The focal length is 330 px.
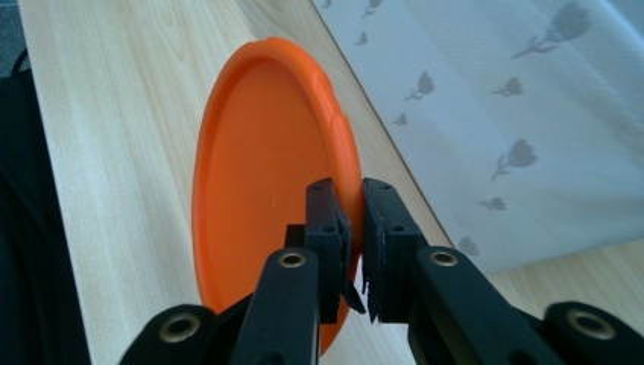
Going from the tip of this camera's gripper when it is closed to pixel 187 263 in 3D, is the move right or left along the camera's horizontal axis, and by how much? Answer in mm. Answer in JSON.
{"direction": "left", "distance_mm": 113}

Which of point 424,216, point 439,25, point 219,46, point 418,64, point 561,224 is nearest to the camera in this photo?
point 561,224

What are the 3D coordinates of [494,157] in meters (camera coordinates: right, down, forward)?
(0.123, -0.018, 0.235)

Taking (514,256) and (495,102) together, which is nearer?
(495,102)

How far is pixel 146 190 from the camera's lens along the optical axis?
273 millimetres

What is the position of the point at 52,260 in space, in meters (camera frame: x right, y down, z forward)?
(-0.251, 0.073, 0.306)

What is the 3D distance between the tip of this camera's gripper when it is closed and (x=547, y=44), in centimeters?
15.9

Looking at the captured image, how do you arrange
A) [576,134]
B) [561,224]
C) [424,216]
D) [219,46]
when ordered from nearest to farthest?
[576,134] < [561,224] < [424,216] < [219,46]

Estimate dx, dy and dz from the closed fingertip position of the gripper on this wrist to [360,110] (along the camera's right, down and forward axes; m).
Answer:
(0.033, -0.083, 0.240)

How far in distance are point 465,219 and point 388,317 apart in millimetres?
225

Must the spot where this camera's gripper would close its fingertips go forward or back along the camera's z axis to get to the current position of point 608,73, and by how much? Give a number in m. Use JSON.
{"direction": "forward", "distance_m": 0.050}

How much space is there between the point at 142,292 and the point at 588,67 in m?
0.313

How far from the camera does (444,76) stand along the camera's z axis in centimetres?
25.4

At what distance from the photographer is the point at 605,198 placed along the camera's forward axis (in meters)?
0.184

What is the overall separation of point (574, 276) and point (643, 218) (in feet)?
0.584

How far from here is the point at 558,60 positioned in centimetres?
17.9

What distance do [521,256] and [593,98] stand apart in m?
0.125

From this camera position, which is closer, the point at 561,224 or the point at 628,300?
the point at 561,224

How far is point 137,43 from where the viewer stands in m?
0.333

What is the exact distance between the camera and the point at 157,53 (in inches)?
13.10

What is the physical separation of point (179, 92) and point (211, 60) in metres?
0.051

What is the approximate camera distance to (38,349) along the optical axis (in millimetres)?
279

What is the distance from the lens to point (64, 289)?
298 mm

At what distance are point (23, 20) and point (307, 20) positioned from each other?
11.28 inches

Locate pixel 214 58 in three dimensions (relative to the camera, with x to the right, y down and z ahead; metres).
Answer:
(-0.112, -0.129, 0.345)

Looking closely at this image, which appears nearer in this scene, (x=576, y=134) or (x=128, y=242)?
(x=576, y=134)

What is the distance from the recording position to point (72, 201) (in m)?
0.259
